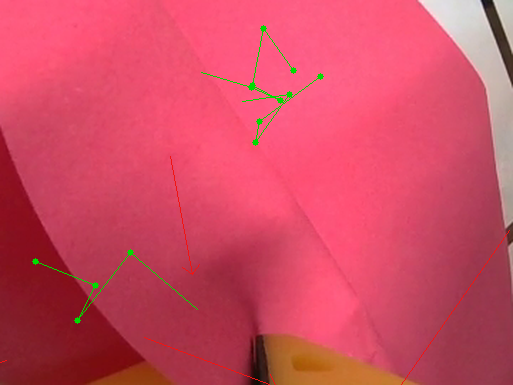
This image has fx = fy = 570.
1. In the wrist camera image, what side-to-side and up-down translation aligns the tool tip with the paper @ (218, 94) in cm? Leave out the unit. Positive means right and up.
-0.5, 4.1
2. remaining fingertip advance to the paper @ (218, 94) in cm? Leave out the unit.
1.6
